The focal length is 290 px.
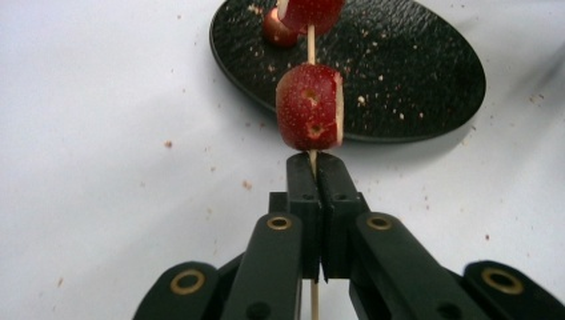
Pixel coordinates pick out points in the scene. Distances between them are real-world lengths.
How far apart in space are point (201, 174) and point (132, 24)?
164 millimetres

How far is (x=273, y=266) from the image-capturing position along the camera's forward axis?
5.8 cm

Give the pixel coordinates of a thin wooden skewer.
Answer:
(311, 46)

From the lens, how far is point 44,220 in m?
0.139

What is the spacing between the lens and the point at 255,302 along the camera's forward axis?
49 mm

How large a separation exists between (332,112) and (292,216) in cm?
3.2

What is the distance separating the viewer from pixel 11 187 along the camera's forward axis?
14.7 cm

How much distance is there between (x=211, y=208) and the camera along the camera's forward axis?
0.500 feet

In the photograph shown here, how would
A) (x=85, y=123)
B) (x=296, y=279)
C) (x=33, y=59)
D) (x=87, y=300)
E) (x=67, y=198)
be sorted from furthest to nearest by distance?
1. (x=33, y=59)
2. (x=85, y=123)
3. (x=67, y=198)
4. (x=87, y=300)
5. (x=296, y=279)

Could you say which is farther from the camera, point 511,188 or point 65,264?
point 511,188

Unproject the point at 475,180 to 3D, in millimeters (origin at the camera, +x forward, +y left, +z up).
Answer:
(182, -122, -13)

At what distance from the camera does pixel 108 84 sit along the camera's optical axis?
197mm

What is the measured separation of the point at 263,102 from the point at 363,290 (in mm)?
123

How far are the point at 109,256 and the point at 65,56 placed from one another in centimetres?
16.2

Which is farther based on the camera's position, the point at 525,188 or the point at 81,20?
the point at 81,20

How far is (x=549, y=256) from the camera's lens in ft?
0.514

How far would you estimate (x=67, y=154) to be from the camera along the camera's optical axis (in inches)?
6.38

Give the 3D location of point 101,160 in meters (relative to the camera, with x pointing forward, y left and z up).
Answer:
(0.162, 0.102, 0.000)
